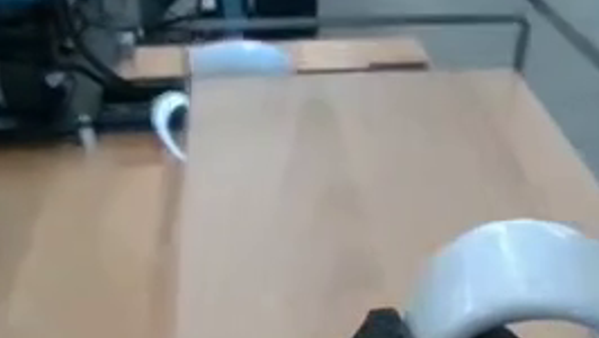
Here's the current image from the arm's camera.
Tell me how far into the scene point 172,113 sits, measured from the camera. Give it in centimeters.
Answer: 54.5 centimeters
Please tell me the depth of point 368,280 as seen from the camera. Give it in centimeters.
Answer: 28.2 centimeters
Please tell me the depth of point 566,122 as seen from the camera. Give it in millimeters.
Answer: 2348 millimeters
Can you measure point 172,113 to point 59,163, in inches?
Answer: 6.1 inches
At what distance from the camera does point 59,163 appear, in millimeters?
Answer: 644 millimeters
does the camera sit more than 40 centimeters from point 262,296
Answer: no
